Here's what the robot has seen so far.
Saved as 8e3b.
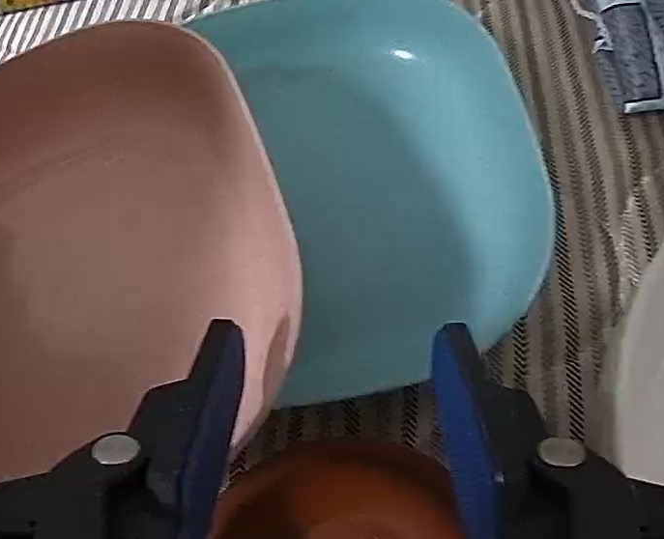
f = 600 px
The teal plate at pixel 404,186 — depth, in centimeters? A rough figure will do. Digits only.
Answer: 19
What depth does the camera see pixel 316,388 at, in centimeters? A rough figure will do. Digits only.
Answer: 15
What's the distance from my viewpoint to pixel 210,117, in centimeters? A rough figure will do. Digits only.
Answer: 15
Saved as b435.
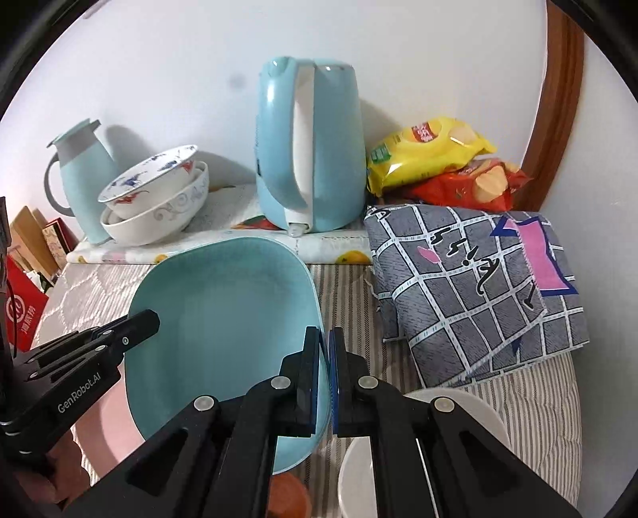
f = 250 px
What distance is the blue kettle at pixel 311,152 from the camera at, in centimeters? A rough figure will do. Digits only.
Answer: 22
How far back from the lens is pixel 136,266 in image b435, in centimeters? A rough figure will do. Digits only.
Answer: 29
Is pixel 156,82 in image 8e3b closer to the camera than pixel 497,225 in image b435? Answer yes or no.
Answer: Yes
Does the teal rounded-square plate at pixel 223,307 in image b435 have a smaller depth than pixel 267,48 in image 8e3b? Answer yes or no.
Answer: Yes
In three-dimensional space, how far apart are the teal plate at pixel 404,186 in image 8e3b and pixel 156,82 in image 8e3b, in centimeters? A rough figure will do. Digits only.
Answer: 8
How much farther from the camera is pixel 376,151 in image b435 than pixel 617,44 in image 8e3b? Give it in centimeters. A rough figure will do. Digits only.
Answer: 12
